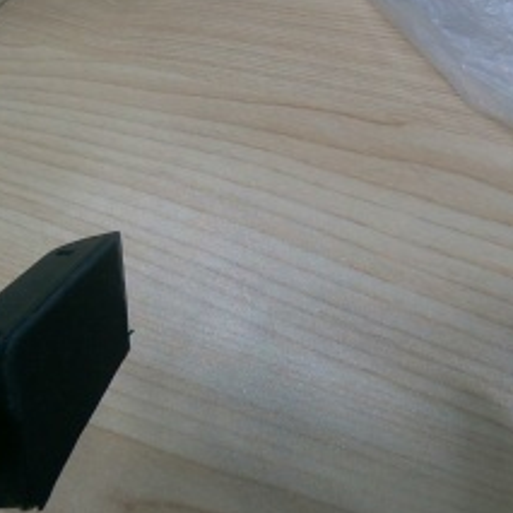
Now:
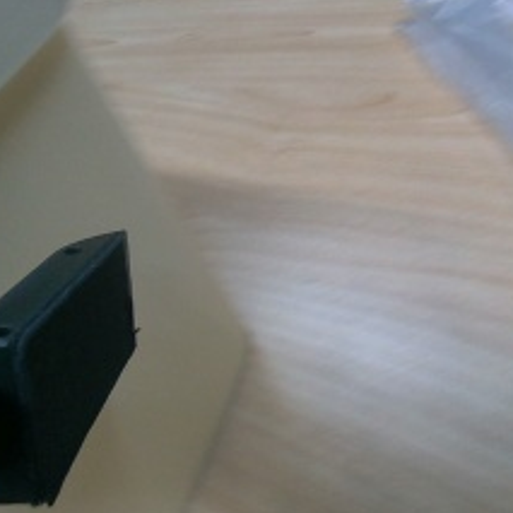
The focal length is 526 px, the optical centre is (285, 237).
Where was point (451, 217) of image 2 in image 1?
[314, 62]
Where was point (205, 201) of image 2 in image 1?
[46, 33]
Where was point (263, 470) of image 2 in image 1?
hidden
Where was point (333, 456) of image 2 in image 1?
[145, 270]
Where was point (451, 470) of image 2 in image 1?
[275, 282]
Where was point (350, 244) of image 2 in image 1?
[202, 79]
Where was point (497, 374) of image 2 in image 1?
[338, 196]
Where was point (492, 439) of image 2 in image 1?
[324, 253]
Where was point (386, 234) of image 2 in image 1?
[243, 72]
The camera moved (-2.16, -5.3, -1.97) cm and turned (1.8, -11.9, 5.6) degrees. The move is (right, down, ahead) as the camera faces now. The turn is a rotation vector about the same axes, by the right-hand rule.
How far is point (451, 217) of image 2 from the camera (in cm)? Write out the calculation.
Same point in image 1: (314, 62)
Lens distortion: small
Corrected for the turn = (314, 62) rotated by (-1.8, 11.9, -5.6) degrees = (408, 68)
Shift in y = 68 - 217 = -149 px
Pixels from centre = 68 - 237 = -169 px
Depth = (focal length * move down - pixels from centre * move ahead) / shift = (526 * (-5.3) - (-169) * (-1.97)) / (-149) = (-2787.8 - 332.93) / (-149) = -3120.73 / (-149) = 20.9 cm
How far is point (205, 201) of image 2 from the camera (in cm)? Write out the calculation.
Same point in image 1: (46, 33)
Lens distortion: small
Corrected for the turn = (46, 33) rotated by (-1.8, 11.9, -5.6) degrees = (154, 82)
Shift in y = 82 - 201 = -119 px
Pixels from centre = 82 - 237 = -155 px
Depth = (focal length * move down - pixels from centre * move ahead) / shift = (526 * (-5.3) - (-155) * (-1.97)) / (-119) = (-2787.8 - 305.35) / (-119) = -3093.15 / (-119) = 26.0 cm
